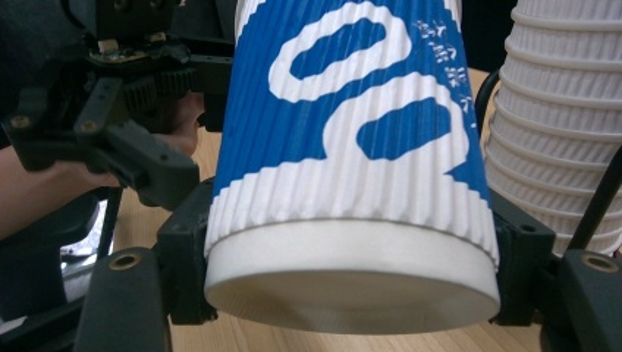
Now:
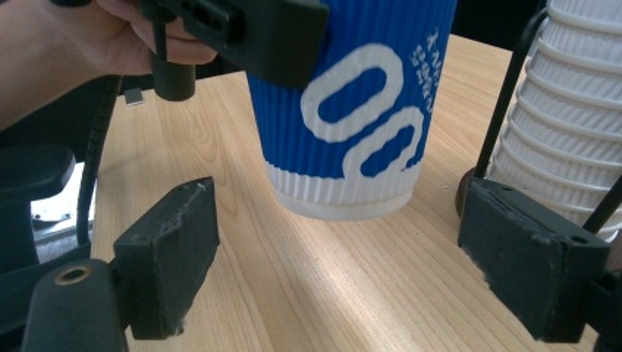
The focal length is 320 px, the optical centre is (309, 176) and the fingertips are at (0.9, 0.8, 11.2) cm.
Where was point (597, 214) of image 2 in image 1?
[587, 219]
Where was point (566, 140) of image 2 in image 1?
[546, 142]
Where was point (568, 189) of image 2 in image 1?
[551, 193]
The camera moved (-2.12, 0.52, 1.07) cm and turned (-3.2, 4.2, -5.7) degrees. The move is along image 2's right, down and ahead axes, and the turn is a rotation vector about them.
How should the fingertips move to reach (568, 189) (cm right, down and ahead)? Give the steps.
Match in image 1: (551, 193)
Lens distortion: small
Corrected for the turn = (551, 193) rotated by (3.2, -4.2, 5.7) degrees = (514, 196)
Disparity in x = 514 - 568 = -54 px
Pixels from centre = 514 - 309 = 205 px
Depth = (focal length * move right - pixels from centre * move ahead) / disparity = (320 * (-2.12) - 205 * 1.07) / (-54) = (-678.4 - 219.35) / (-54) = -897.75 / (-54) = 16.6 cm
Right of the camera: about 13.6 cm
Down from the camera: about 0.7 cm
From the fingertips = (right, down, depth) - fingertips = (13.6, 0.7, 16.6) - (0.9, 0.8, 11.2) = (12.7, -0.1, 5.4) cm
Between the fingers? no
